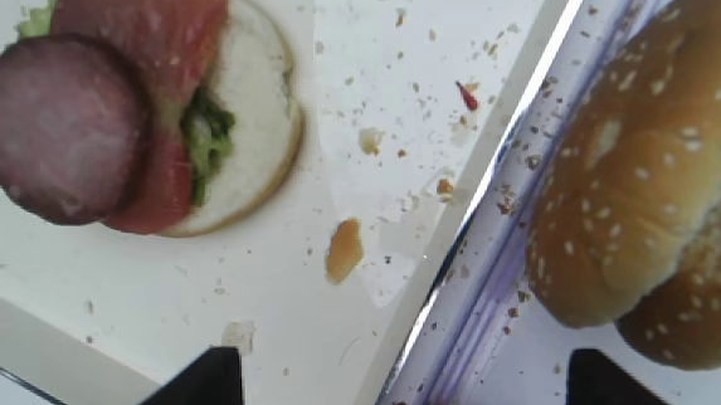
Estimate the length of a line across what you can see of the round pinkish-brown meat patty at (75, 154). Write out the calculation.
Physical size ≈ 5.7 cm
Opposite edges: (75, 35), (75, 224)
Size in the image = 224 − 35 = 189 px
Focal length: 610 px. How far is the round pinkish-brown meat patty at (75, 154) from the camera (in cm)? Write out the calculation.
Depth = focal length × physical size / size in the image = 610 × 5.7 / 189 = 18.4 cm
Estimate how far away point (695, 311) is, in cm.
12.7
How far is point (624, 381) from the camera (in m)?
0.10
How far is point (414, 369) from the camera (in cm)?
21.8
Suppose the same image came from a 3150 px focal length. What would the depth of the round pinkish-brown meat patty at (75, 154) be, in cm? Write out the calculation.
Depth = focal length × physical size / size in the image = 3150 × 5.7 / 189 = 95.0 cm
